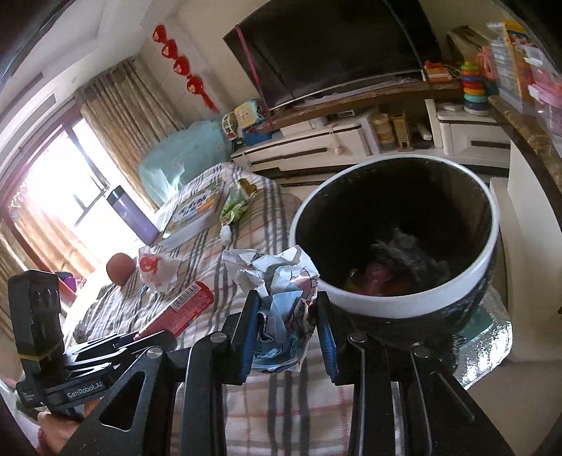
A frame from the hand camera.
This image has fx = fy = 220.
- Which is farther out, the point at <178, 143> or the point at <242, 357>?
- The point at <178, 143>.
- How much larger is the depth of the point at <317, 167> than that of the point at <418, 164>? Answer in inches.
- 43.2 in.
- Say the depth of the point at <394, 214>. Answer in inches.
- 10.3 in.
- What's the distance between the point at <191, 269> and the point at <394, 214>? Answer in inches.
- 12.3 in.
